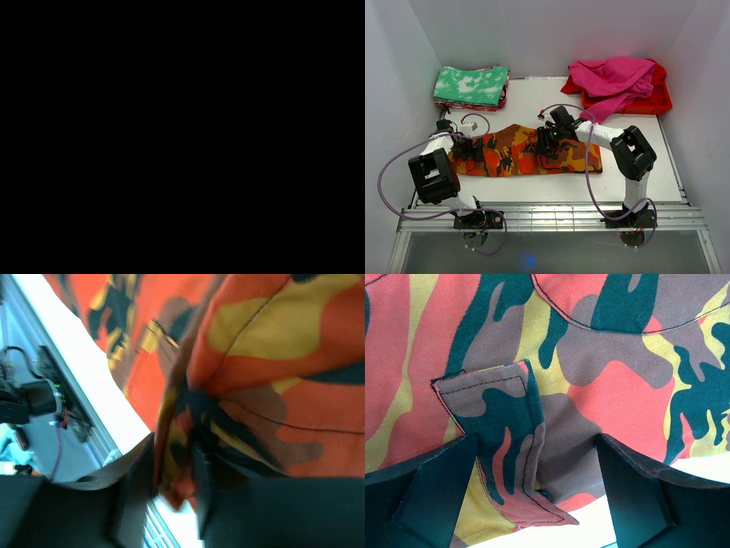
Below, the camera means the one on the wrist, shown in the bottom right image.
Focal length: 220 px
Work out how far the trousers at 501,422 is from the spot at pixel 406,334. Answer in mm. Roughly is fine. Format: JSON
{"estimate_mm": 67}
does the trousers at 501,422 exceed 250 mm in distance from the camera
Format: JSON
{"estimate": false}
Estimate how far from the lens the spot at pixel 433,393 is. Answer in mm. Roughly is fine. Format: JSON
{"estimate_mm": 119}
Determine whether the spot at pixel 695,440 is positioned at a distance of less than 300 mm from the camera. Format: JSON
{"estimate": true}
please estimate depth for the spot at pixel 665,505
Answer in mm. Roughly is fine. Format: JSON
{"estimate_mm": 65}
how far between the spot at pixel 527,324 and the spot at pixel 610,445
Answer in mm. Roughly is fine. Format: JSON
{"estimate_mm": 76}
